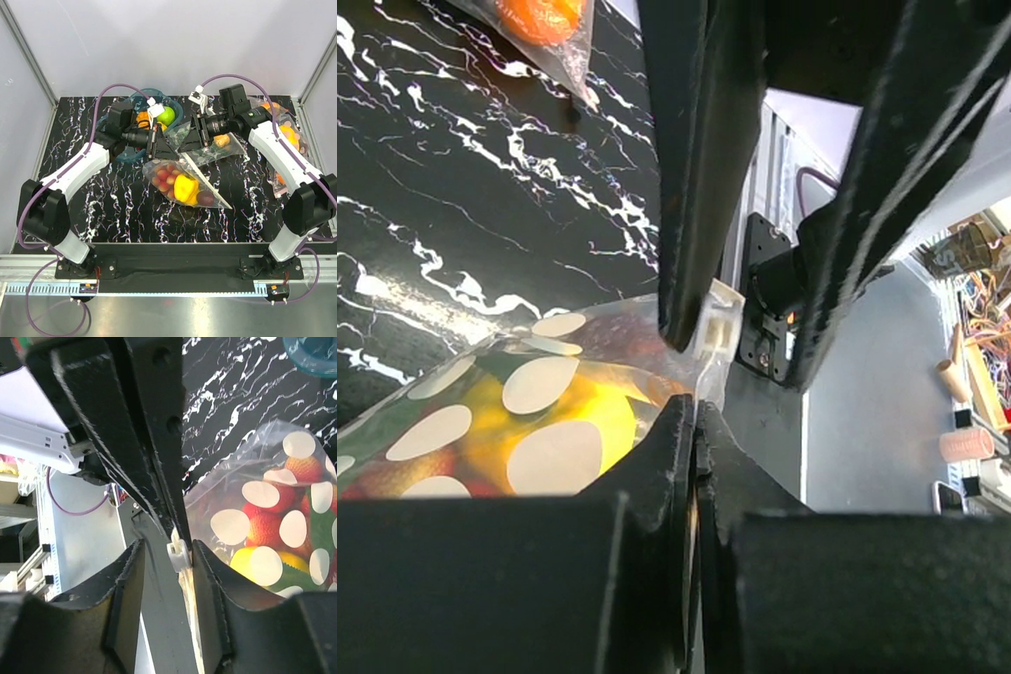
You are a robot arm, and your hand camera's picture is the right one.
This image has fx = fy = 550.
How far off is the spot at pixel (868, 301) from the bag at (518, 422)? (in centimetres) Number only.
69.0

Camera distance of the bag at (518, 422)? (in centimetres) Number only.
17.6

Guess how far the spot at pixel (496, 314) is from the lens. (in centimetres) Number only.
39.5

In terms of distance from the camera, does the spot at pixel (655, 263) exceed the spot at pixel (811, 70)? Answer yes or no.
Yes

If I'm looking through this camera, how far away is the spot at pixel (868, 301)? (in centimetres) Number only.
77.7

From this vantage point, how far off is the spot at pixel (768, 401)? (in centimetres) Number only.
55.8

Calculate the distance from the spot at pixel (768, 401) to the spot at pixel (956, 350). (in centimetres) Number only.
52.7

